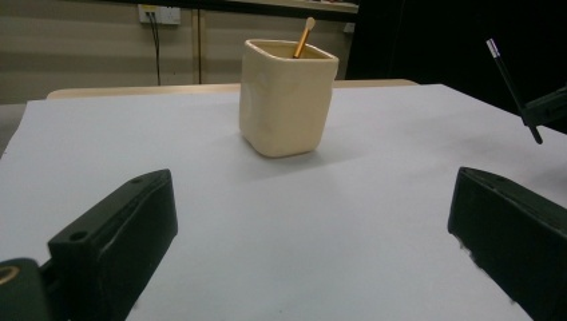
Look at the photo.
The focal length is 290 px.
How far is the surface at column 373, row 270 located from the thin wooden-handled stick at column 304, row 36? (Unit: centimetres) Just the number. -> 25.7
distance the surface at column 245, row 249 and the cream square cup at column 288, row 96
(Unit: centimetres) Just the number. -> 14.7
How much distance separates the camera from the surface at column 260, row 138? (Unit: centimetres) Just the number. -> 30.9
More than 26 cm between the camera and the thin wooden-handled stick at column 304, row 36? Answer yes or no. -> yes
